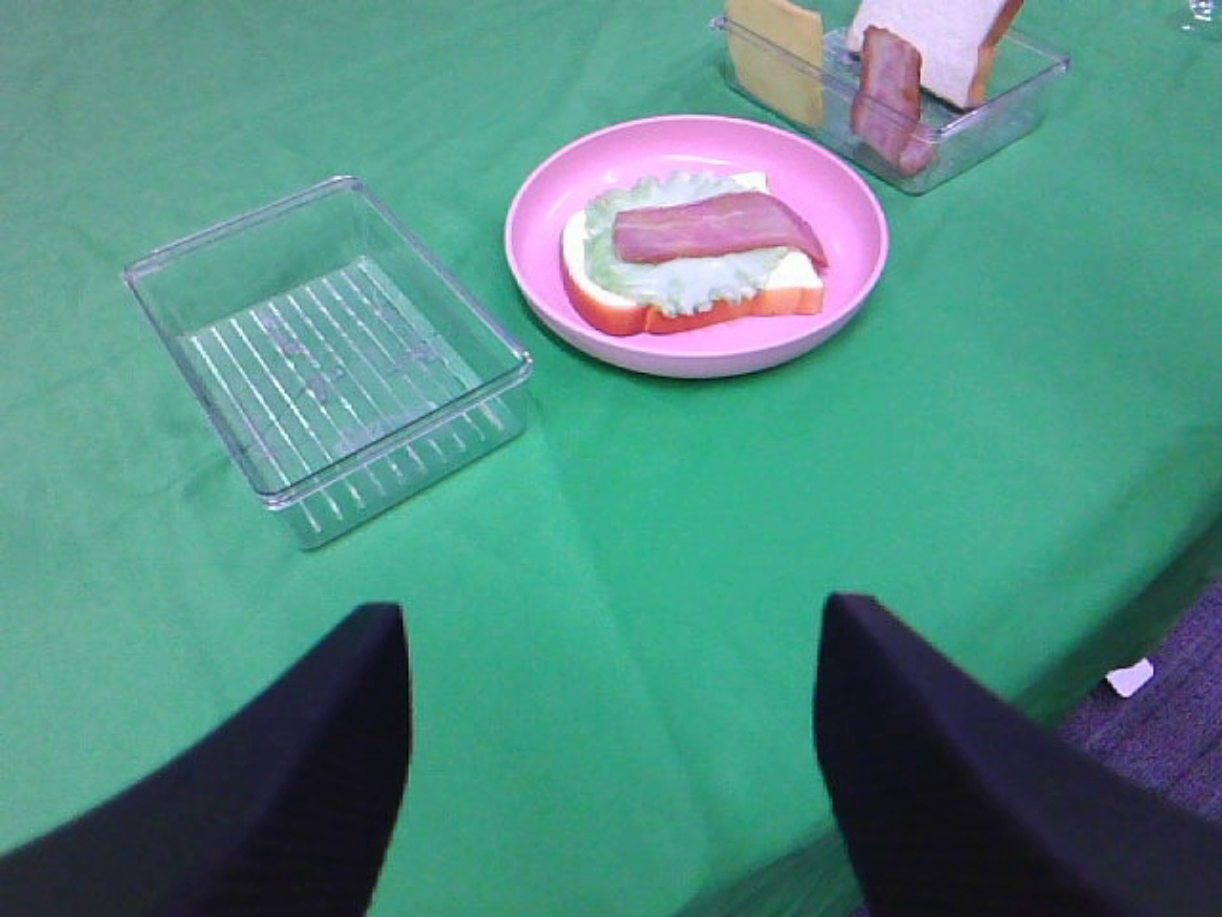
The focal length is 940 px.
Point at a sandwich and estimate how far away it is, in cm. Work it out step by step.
Location: (684, 249)
Edges: (563, 266), (814, 233)
Apparent size = √((814 - 563)² + (266 - 233)²) = 253 px
True size ≈ 14.1 cm
Distance from the camera = focal length × true size / apparent size = 940 × 14.1 / 253 = 52.4 cm
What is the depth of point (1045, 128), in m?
0.629
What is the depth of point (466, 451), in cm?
45.1
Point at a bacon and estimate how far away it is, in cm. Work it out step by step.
Location: (739, 220)
Edges: (615, 224), (812, 230)
Apparent size = √((812 - 615)² + (230 - 224)²) = 197 px
True size ≈ 10.9 cm
Distance from the camera = focal length × true size / apparent size = 940 × 10.9 / 197 = 52.0 cm
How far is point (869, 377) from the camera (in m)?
0.489
